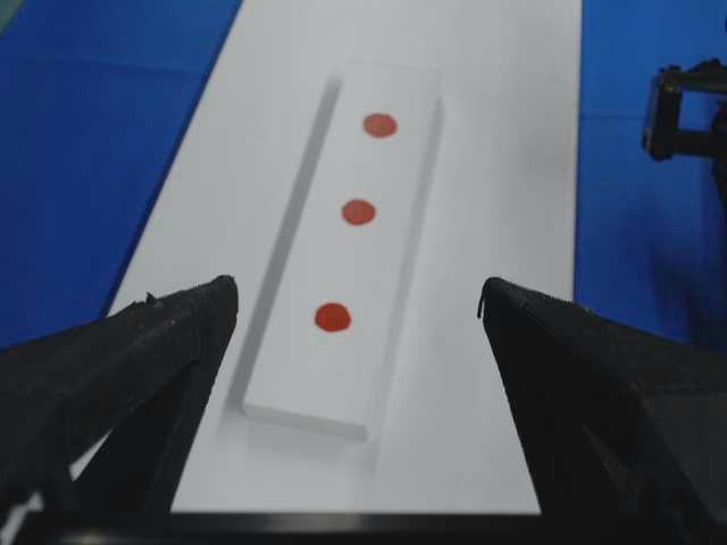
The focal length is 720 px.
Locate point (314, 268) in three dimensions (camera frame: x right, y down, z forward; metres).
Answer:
(-0.018, 0.000, 0.342)

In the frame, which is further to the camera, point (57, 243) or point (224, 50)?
point (224, 50)

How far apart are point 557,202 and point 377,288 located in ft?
0.386

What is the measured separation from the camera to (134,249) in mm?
378

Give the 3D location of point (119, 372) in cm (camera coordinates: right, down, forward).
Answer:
(-3.4, 1.5, 10.6)

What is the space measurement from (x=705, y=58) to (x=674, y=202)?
0.414ft

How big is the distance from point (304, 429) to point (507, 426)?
8.9cm

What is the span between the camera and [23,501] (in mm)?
88

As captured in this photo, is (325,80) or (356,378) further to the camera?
(325,80)

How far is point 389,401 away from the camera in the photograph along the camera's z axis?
1.062 ft

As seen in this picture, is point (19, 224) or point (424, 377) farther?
point (19, 224)

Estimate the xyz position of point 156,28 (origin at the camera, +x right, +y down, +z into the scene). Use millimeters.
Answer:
(-129, -159, 477)

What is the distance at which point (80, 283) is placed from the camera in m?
0.366

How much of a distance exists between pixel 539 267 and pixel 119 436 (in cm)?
26.9

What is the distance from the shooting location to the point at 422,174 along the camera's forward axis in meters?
0.375

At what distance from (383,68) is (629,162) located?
0.490 ft

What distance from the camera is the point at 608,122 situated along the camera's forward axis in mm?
423

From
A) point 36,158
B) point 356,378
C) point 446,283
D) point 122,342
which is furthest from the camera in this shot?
point 36,158

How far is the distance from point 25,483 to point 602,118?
0.401m

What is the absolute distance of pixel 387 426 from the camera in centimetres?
31.8

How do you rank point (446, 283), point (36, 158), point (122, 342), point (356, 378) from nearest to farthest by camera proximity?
point (122, 342)
point (356, 378)
point (446, 283)
point (36, 158)

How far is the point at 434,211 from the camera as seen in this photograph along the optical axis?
15.07 inches

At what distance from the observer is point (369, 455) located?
31.1cm
